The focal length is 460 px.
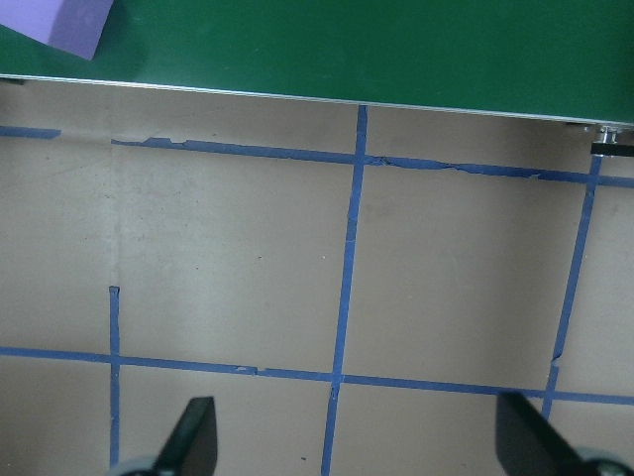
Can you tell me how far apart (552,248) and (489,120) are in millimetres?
151

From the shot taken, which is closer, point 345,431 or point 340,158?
point 340,158

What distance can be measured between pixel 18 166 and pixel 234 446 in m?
0.385

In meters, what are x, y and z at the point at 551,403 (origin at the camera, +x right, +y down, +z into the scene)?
(0.261, 0.188, 0.517)

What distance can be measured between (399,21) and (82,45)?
0.839ft

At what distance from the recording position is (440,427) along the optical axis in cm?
52.4

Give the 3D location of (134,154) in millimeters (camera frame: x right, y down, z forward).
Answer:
(-190, -85, 466)

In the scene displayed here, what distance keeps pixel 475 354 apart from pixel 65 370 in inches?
18.02

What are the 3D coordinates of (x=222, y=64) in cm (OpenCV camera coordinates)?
(-8.2, -14.2, 37.8)

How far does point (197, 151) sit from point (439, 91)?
0.792 feet

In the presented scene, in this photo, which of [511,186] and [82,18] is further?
[511,186]

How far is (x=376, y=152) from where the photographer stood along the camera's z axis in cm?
46.4

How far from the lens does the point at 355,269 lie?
488mm

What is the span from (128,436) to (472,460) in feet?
1.313

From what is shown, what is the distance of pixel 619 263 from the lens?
19.10 inches

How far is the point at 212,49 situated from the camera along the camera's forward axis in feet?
1.236

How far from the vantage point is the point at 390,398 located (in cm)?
51.7

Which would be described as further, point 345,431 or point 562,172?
point 345,431

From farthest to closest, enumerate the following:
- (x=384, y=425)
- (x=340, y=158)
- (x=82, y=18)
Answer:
1. (x=384, y=425)
2. (x=340, y=158)
3. (x=82, y=18)

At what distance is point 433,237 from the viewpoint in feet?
1.579

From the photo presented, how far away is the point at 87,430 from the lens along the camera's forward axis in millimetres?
529

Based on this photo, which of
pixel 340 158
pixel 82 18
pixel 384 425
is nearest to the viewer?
pixel 82 18

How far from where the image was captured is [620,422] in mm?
522
